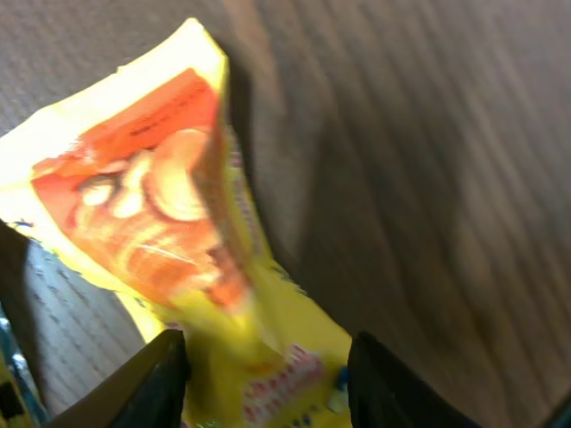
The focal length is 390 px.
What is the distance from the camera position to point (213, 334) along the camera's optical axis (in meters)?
0.081

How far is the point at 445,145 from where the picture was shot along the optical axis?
14.1 cm

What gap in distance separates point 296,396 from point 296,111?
8.2 centimetres

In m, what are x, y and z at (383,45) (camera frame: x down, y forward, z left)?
(-0.057, 0.132, -0.033)

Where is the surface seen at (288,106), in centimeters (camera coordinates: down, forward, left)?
(-3.4, 12.1, -0.1)

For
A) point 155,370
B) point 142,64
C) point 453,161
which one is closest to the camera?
point 155,370

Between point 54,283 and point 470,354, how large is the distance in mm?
142

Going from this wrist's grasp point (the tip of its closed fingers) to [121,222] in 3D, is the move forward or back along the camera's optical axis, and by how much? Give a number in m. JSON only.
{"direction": "back", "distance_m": 0.019}

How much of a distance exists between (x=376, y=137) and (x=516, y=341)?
0.097 m

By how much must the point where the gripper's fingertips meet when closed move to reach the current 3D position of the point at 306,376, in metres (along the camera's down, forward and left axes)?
(0.003, -0.008, -0.011)

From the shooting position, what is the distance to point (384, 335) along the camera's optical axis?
0.437 ft

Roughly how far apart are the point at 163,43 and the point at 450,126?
10.1 cm

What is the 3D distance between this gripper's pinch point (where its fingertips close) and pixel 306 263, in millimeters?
36

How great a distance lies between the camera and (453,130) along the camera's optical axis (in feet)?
0.465

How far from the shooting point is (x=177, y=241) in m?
0.077

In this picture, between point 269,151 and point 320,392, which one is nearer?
point 320,392

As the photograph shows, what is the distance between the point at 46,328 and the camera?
10.0 cm

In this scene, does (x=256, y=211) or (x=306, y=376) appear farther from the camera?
(x=256, y=211)

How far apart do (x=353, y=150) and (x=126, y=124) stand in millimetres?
73

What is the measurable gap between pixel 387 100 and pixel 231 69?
54 millimetres

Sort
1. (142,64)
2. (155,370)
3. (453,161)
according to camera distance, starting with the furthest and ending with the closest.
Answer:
(453,161) > (142,64) > (155,370)

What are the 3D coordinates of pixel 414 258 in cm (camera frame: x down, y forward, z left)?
(1.5, 13.7, -4.5)

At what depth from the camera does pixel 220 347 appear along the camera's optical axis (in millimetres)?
82

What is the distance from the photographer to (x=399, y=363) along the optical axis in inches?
3.01

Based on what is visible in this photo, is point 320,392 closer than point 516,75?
Yes

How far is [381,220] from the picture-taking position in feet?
0.434

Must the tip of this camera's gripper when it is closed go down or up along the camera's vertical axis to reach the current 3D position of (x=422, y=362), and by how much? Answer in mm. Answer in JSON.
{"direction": "down", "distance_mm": 18}
